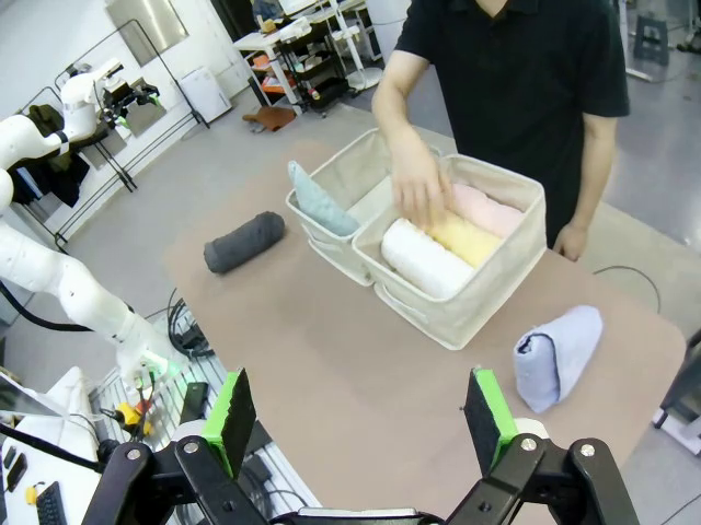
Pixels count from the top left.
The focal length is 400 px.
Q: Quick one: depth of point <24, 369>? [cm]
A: about 268.5cm
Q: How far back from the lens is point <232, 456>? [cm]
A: about 10.8cm
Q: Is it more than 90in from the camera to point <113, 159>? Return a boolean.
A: true
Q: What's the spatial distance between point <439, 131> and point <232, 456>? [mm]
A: about 2636mm
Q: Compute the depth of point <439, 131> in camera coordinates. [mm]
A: about 2471mm
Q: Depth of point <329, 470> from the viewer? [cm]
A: about 58.4cm
